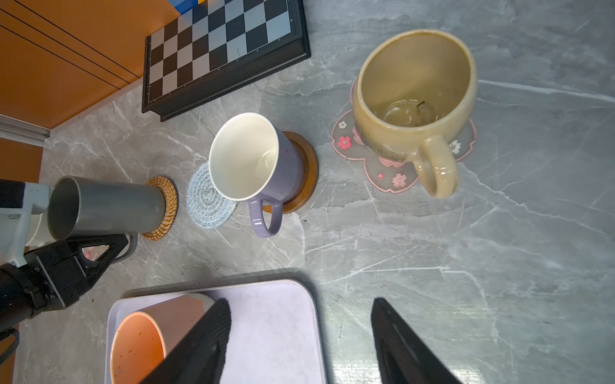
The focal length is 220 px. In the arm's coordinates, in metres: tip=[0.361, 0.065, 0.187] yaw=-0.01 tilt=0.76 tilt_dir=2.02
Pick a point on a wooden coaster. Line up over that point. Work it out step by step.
Wooden coaster: at (307, 173)
Going straight down, the gripper lands at: (355, 261)
Offset right in the picture ≈ -0.053 m
Offset up in the picture ≈ 0.101 m
Picture right, in the arm's axes = (cos(yaw), sin(yaw)) = (cos(-0.01), sin(-0.01)) = (1.000, -0.010)
Picture up, in the arm's axes = (-sin(yaw), cos(yaw)) = (0.010, 1.000)
Move = offset right × picture right + offset up × picture up = -0.053 × (1.000, -0.010) + 0.101 × (0.010, 1.000) = (-0.052, 0.102) m
Goal = tip + move = (0.361, 0.065) + (-0.052, 0.102) = (0.309, 0.167) m
Length of the move = √((-0.052)² + 0.102²) = 0.114 m
Already lined up (within 0.02 m)? 0.114 ≥ 0.02, so no
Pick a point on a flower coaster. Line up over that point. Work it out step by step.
Flower coaster: at (349, 142)
Going straight down, the gripper lands at: (355, 261)
Offset right in the picture ≈ 0.001 m
Offset up in the picture ≈ 0.136 m
Picture right, in the arm's axes = (cos(yaw), sin(yaw)) = (cos(-0.01), sin(-0.01)) = (1.000, -0.010)
Picture up, in the arm's axes = (-sin(yaw), cos(yaw)) = (0.010, 1.000)
Move = offset right × picture right + offset up × picture up = 0.001 × (1.000, -0.010) + 0.136 × (0.010, 1.000) = (0.002, 0.136) m
Goal = tip + move = (0.361, 0.065) + (0.002, 0.136) = (0.363, 0.201) m
Length of the move = √(0.002² + 0.136²) = 0.136 m
Already lined up (within 0.02 m)? 0.136 ≥ 0.02, so no
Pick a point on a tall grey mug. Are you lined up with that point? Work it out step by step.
Tall grey mug: at (106, 206)
Going straight down, the gripper lands at: (355, 261)
Offset right in the picture ≈ -0.315 m
Offset up in the picture ≈ 0.063 m
Picture right, in the arm's axes = (cos(yaw), sin(yaw)) = (cos(-0.01), sin(-0.01)) = (1.000, -0.010)
Picture up, in the arm's axes = (-sin(yaw), cos(yaw)) = (0.010, 1.000)
Move = offset right × picture right + offset up × picture up = -0.315 × (1.000, -0.010) + 0.063 × (0.010, 1.000) = (-0.314, 0.066) m
Goal = tip + move = (0.361, 0.065) + (-0.314, 0.066) = (0.047, 0.131) m
Length of the move = √((-0.314)² + 0.066²) = 0.321 m
Lined up (within 0.02 m)? 0.321 ≥ 0.02, so no
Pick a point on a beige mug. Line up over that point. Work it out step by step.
Beige mug: at (413, 92)
Going straight down, the gripper lands at: (355, 261)
Offset right in the picture ≈ 0.076 m
Offset up in the picture ≈ 0.173 m
Picture right, in the arm's axes = (cos(yaw), sin(yaw)) = (cos(-0.01), sin(-0.01)) = (1.000, -0.010)
Picture up, in the arm's axes = (-sin(yaw), cos(yaw)) = (0.010, 1.000)
Move = offset right × picture right + offset up × picture up = 0.076 × (1.000, -0.010) + 0.173 × (0.010, 1.000) = (0.078, 0.172) m
Goal = tip + move = (0.361, 0.065) + (0.078, 0.172) = (0.439, 0.237) m
Length of the move = √(0.078² + 0.172²) = 0.189 m
Already lined up (within 0.02 m)? 0.189 ≥ 0.02, so no
